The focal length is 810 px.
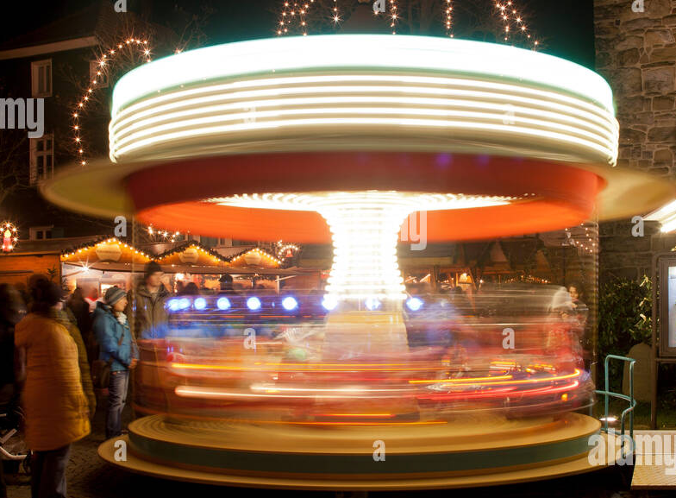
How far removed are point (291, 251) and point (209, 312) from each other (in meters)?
13.6

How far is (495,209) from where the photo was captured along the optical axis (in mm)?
9654

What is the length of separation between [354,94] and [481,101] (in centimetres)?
98

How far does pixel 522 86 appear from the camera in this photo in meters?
6.32

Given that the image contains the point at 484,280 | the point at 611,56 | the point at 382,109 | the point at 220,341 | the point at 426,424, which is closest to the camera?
the point at 382,109

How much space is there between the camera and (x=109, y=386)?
8.65 metres

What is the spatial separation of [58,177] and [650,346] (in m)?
7.97

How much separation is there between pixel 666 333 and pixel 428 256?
313 inches

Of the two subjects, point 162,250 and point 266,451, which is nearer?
point 266,451

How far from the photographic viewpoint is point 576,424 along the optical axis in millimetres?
7451

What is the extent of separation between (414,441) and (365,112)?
2.59 meters

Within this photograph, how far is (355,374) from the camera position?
6.89m

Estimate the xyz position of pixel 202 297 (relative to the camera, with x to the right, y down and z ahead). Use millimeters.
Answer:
(-1699, 608, 10256)

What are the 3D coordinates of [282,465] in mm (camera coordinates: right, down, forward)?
(-414, 1619, 6049)

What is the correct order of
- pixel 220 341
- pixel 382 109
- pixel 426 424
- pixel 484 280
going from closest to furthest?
pixel 382 109
pixel 426 424
pixel 220 341
pixel 484 280

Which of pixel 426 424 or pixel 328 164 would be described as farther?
pixel 426 424

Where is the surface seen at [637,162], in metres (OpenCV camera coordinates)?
(5.25, -1.51, 13.98)

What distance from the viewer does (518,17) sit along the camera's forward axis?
1837cm

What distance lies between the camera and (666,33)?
45.5ft

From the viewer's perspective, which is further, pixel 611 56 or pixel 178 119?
pixel 611 56

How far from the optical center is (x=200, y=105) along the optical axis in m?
6.40

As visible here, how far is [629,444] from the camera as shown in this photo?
23.0ft

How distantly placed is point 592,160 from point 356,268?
91.1 inches
